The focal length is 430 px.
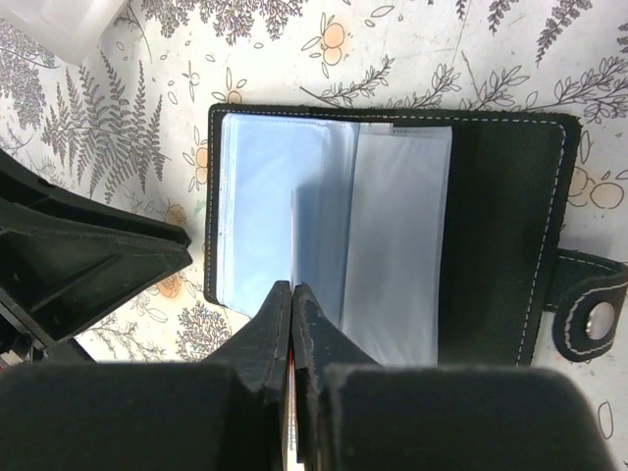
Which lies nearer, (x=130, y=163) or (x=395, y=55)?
(x=395, y=55)

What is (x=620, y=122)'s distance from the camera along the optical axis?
0.13m

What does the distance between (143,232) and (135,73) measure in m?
0.10

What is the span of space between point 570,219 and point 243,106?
144 mm

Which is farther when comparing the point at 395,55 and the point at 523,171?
the point at 395,55

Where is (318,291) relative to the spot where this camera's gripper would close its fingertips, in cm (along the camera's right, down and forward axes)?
(0.9, 0.4, 3.0)

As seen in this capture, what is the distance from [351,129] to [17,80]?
0.33m

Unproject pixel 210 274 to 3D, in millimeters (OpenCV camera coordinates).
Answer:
(-57, 21, 229)

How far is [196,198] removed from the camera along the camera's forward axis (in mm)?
236

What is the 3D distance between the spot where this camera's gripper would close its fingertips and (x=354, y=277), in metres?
0.03

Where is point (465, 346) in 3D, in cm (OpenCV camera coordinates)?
(5.2, 3.9, 14.9)

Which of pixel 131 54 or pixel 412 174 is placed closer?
pixel 412 174

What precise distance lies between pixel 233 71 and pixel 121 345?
0.21m

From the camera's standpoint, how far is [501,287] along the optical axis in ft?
0.45

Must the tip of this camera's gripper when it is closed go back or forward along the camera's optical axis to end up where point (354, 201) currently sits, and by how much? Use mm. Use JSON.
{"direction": "forward", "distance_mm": 20}

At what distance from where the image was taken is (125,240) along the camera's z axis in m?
0.21

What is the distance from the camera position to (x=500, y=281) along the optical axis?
0.14 m

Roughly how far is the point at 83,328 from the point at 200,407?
216 mm

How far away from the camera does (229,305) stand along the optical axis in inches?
8.50

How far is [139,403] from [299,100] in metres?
0.17

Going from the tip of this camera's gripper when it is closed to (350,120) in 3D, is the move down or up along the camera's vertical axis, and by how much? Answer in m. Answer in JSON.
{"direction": "up", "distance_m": 0.066}

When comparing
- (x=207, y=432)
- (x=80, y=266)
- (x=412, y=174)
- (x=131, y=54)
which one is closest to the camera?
(x=207, y=432)

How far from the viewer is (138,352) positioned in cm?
29.2

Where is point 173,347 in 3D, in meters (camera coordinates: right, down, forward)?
(-0.091, 0.072, 0.268)

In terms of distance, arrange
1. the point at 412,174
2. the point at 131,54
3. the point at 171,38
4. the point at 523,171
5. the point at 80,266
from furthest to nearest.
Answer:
the point at 131,54
the point at 171,38
the point at 80,266
the point at 412,174
the point at 523,171

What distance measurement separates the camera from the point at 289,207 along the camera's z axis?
18.4cm

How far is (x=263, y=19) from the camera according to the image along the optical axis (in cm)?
19.4
